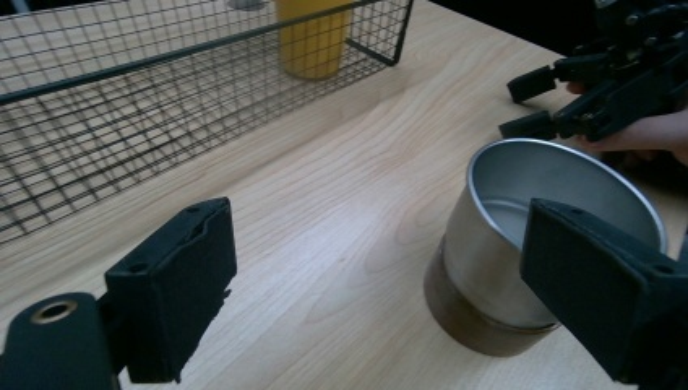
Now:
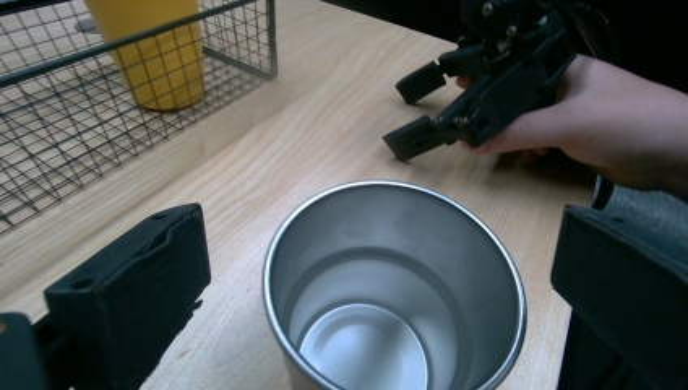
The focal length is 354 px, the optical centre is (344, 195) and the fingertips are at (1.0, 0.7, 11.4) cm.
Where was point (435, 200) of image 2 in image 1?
[584, 161]
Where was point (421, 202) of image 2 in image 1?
[570, 161]
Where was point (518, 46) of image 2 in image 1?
[651, 56]
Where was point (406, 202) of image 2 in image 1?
[557, 160]
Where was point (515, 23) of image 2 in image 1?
[655, 34]
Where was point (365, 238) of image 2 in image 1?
[510, 188]
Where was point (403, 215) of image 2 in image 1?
[551, 171]
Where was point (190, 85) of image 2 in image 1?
[331, 62]
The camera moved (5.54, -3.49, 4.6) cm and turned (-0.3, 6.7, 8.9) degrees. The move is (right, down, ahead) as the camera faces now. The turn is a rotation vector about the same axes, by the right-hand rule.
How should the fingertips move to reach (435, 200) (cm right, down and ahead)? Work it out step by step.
Match in image 1: (584, 161)
Lens distortion: small
Corrected for the turn = (584, 161) rotated by (0.3, -6.7, -8.9) degrees = (521, 130)
Shift in x = 521 - 435 = 86 px
Pixels from centre = 521 - 344 = 177 px
Depth = (focal length * move right - pixels from centre * move ahead) / shift = (354 * 5.54 - 177 * 4.6) / 86 = (1961.16 - 814.2) / 86 = 1146.96 / 86 = 13.3 cm
Right of the camera = (x - centre x) * depth / focal length = (435 - 344) * 13.3 / 354 = 3.4 cm
Down from the camera = (y - centre y) * depth / focal length = (200 - 195) * 13.3 / 354 = 0.2 cm
Offset = (right, down, depth) - fingertips = (3.4, 0.2, 13.3) - (1.0, 0.7, 11.4) = (2.4, -0.5, 1.9) cm
If I closed now, would that point be between the fingertips? no
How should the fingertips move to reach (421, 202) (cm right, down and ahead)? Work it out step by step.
Match in image 1: (570, 161)
Lens distortion: small
Corrected for the turn = (570, 161) rotated by (0.3, -6.7, -8.9) degrees = (508, 132)
Shift in x = 508 - 421 = 87 px
Pixels from centre = 508 - 344 = 164 px
Depth = (focal length * move right - pixels from centre * move ahead) / shift = (354 * 5.54 - 164 * 4.6) / 87 = (1961.16 - 754.4) / 87 = 1206.76 / 87 = 13.9 cm
Right of the camera = (x - centre x) * depth / focal length = (421 - 344) * 13.9 / 354 = 3.0 cm
Down from the camera = (y - centre y) * depth / focal length = (202 - 195) * 13.9 / 354 = 0.3 cm
Offset = (right, down, depth) - fingertips = (3.0, 0.3, 13.9) - (1.0, 0.7, 11.4) = (2.0, -0.4, 2.5) cm
If I closed now, would that point be between the fingertips? no
